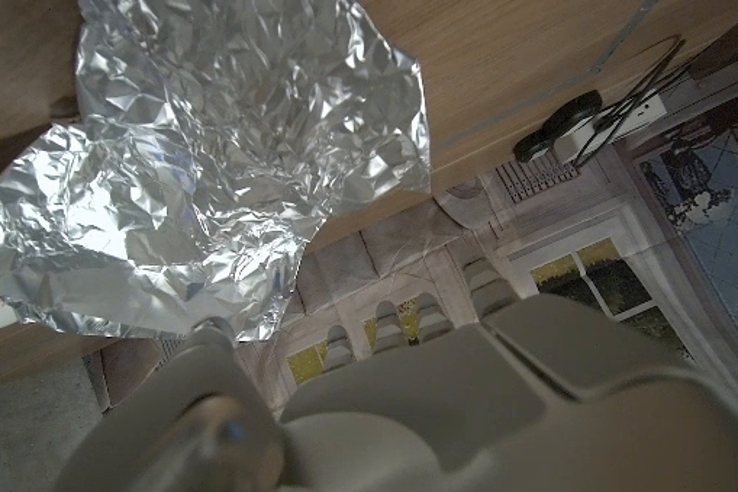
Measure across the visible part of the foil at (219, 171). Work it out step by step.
Actual span ≈ 21.4 cm
Opposite edges: (3, 171), (429, 171)
Span in the image = 429 − 3 = 426 px
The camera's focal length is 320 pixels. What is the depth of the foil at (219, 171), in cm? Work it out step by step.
Depth = focal length × actual span ÷ span in the image = 320 × 21.4 ÷ 426 = 16.1 cm
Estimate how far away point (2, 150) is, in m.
0.17
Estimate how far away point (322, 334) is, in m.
0.73
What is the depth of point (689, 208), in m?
0.59
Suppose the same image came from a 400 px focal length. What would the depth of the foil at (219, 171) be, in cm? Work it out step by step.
Depth = focal length × actual span ÷ span in the image = 400 × 21.4 ÷ 426 = 20.1 cm
